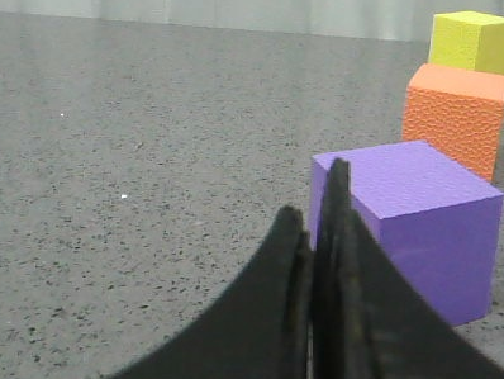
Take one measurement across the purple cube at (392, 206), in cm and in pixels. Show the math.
True size ≈ 8.8 cm
Edge pixels: (312, 158), (493, 266)
Size in the image = √((493 − 312)² + (266 − 158)²) = 211 px
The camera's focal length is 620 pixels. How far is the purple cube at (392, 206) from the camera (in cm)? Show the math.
Depth = focal length × true size ÷ size in the image = 620 × 8.8 ÷ 211 = 25.9 cm
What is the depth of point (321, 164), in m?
0.268
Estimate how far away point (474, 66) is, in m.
0.605
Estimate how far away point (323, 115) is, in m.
0.498
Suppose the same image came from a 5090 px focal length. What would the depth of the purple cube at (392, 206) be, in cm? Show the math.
Depth = focal length × true size ÷ size in the image = 5090 × 8.8 ÷ 211 = 212.3 cm
